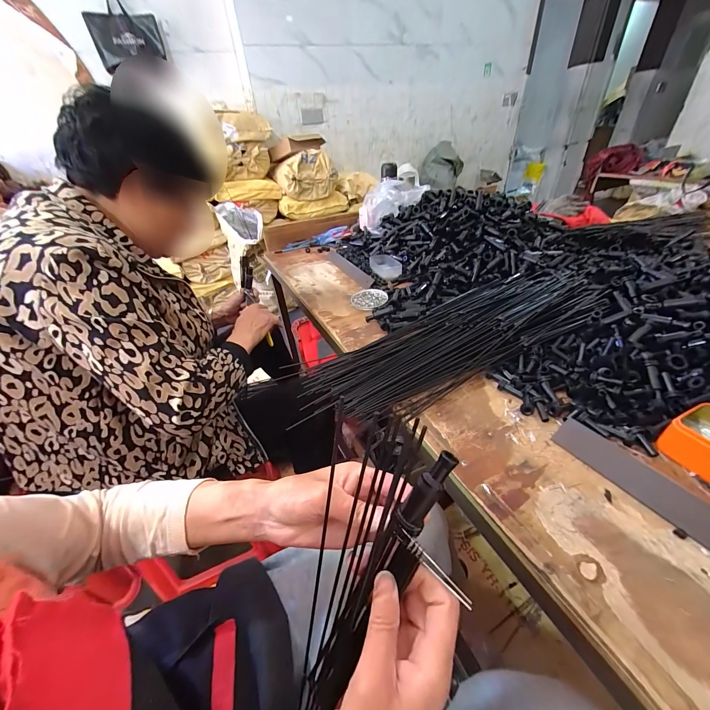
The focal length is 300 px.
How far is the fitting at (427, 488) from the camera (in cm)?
21.9
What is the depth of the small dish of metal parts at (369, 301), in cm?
77.5
